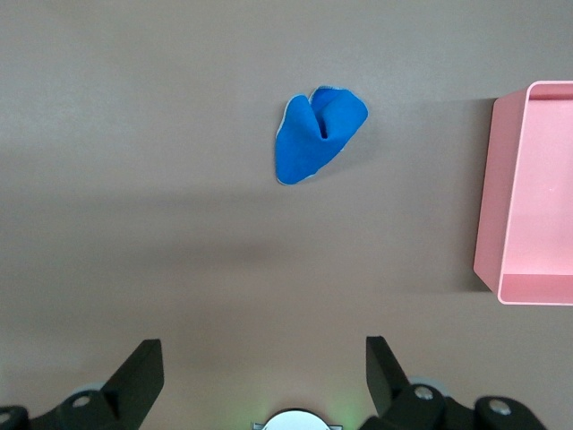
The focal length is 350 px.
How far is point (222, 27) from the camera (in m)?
0.554
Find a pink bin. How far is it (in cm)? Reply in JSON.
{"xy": [524, 250], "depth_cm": 60.3}
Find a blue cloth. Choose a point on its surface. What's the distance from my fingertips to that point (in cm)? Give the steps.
Where the fingertips would meet: at (265, 342), depth: about 16.4 cm
Blue cloth: at (317, 127), depth: about 49.4 cm
Ahead = object depth - fingertip depth = 49.4 - 16.4 = 33.0 cm
Right of the fingertips: about 5.2 cm
Down from the fingertips: about -18.6 cm
Distance = sqrt(ahead^2 + right^2 + down^2) = sqrt(33.0^2 + 5.2^2 + (-18.6)^2) = 38.2 cm
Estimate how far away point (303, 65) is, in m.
0.561
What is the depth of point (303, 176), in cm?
59.0
